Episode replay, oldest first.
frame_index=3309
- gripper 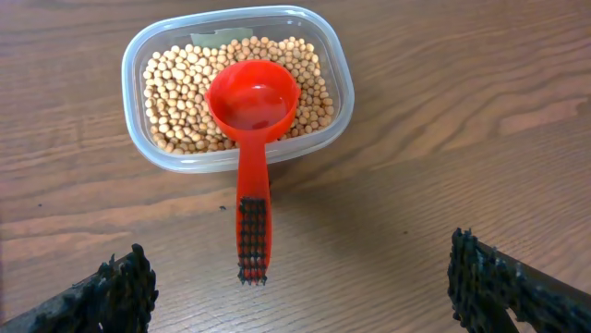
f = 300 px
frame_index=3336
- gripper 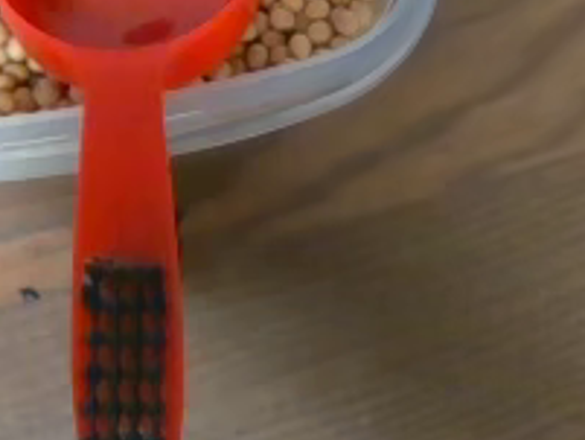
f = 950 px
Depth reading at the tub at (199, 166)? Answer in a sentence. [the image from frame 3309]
As far as I can tell, the tub at (199, 166) is 0.197 meters from the camera.
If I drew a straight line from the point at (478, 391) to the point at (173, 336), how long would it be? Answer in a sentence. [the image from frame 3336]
The Euclidean distance from the point at (478, 391) to the point at (173, 336) measures 0.122 meters.
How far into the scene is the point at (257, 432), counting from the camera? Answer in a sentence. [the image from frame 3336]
The depth of the point at (257, 432) is 0.260 meters.
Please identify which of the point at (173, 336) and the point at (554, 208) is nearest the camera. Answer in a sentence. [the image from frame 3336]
Looking at the point at (173, 336) and the point at (554, 208), what sits nearer the lens is the point at (173, 336).
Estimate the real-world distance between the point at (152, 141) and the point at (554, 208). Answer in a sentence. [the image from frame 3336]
The distance from the point at (152, 141) to the point at (554, 208) is 0.145 meters.
